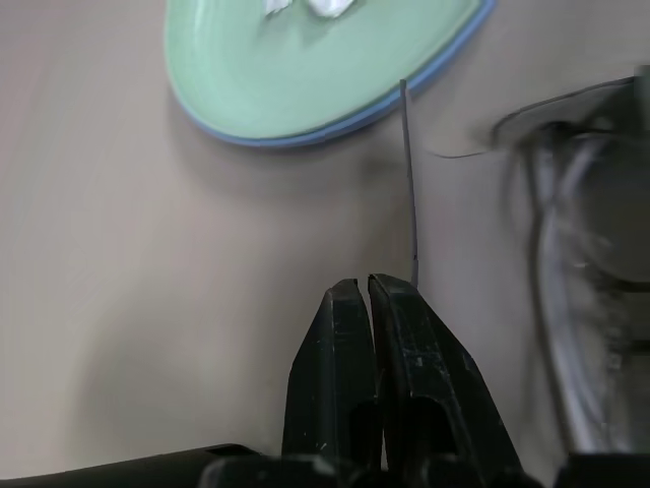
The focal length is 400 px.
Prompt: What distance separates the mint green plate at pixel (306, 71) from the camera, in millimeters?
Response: 188 mm.

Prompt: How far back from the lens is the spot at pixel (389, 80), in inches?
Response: I'd say 6.4 in.

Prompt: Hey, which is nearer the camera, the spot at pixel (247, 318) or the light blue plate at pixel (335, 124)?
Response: It's the light blue plate at pixel (335, 124).

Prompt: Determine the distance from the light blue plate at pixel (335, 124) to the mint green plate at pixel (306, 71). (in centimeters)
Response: Looks like 4.3 cm.

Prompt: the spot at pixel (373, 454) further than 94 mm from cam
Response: Nope.

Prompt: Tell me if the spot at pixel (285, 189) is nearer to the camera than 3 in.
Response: Nope.

